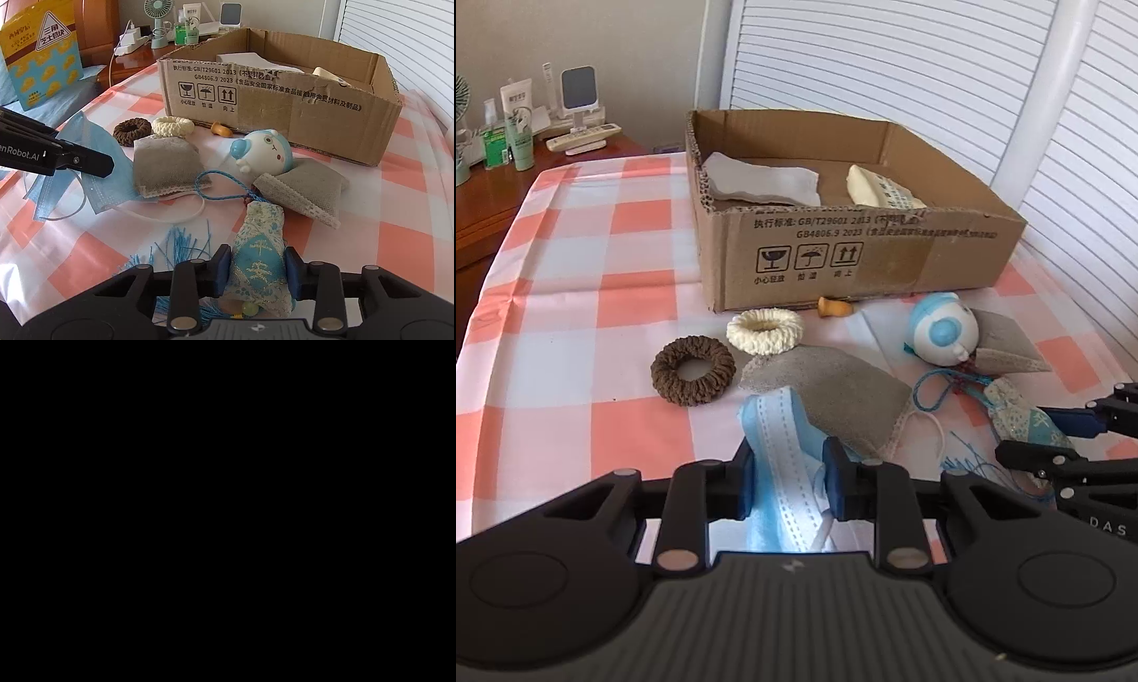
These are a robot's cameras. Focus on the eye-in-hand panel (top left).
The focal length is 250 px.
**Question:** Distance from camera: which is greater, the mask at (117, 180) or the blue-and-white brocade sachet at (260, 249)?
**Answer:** the mask

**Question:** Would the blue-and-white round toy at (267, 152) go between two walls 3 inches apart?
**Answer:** yes

